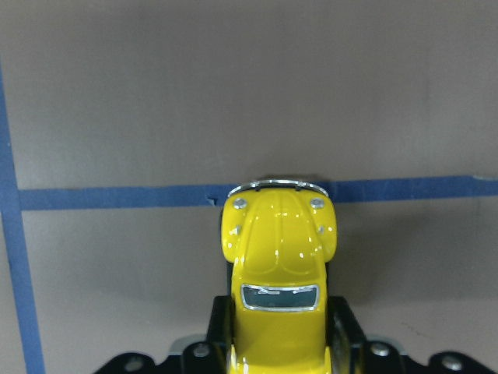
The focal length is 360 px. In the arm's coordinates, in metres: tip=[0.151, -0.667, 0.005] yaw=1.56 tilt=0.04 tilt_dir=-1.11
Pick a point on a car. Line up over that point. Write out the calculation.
Car: at (278, 249)
Going straight down, the gripper lands at: (279, 318)
Error right in the image ≈ 0.001 m
Error up in the image ≈ 0.036 m
Image right, in the arm's axes = (cos(yaw), sin(yaw)) = (cos(1.56), sin(1.56)) = (0.011, 1.000)
Image up, in the arm's axes = (-sin(yaw), cos(yaw)) = (-1.000, 0.011)
Move = error right × image right + error up × image up = 0.001 × (0.011, 1.000) + 0.036 × (-1.000, 0.011) = (-0.036, 0.001) m
Target = tip + move = (0.151, -0.667) + (-0.036, 0.001) = (0.115, -0.666) m
Distance to move = √((-0.036)² + 0.001²) = 0.036 m
Lined up before moving (within 0.02 m)? 0.036 ≥ 0.02, so no
